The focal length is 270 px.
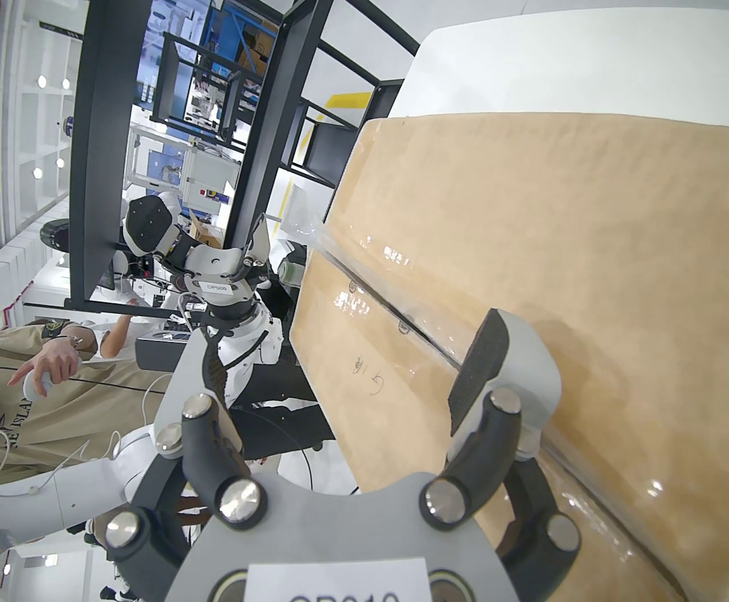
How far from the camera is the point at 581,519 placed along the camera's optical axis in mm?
91

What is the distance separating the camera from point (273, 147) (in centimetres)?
57.8

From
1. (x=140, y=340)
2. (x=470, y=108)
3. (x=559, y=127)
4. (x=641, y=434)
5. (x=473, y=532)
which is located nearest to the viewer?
(x=473, y=532)

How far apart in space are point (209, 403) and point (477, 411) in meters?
0.076

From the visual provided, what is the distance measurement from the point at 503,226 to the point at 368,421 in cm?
14.8

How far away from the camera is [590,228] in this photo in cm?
9.5

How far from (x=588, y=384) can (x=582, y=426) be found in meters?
0.015

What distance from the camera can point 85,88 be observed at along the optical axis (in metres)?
0.404

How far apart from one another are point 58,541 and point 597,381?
390.5cm

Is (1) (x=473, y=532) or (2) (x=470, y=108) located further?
(2) (x=470, y=108)

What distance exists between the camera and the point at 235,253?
0.979 feet

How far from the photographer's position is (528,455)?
0.254 feet

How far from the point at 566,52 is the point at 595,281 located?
32.2 cm

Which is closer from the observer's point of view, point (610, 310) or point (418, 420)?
point (610, 310)

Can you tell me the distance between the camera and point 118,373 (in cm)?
76.6

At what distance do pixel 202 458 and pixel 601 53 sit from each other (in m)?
0.415

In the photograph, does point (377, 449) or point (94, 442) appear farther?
point (94, 442)

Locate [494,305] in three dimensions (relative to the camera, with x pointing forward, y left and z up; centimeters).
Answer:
(12.6, -6.6, 0.1)

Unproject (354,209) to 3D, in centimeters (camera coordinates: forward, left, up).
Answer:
(22.9, -0.1, 8.2)

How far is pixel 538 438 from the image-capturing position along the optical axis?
0.258 ft

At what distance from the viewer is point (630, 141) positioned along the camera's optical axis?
86 mm

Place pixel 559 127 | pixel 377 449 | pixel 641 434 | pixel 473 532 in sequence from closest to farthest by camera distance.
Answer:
pixel 473 532
pixel 641 434
pixel 559 127
pixel 377 449

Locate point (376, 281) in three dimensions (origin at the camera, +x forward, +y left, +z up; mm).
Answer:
(196, -17, 18)
